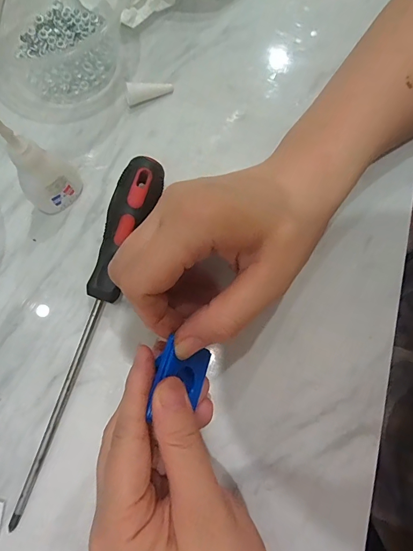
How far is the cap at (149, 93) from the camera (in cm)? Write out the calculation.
Edges: (125, 93), (172, 93)
Actual span across the line of sight ~ 3.4 cm
Apparent span = 172 - 125 = 47 px
Focal length ~ 360 px
Distance from the camera = focal length * actual span / apparent span = 360 * 3.4 / 47 = 26.0 cm
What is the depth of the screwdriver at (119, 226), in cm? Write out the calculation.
Edges: (157, 161), (8, 529)
Actual span across the line of sight ~ 24.5 cm
Apparent span = sqrt((157 - 8)**2 + (529 - 161)**2) = 397 px
Distance from the camera = focal length * actual span / apparent span = 360 * 24.5 / 397 = 22.2 cm
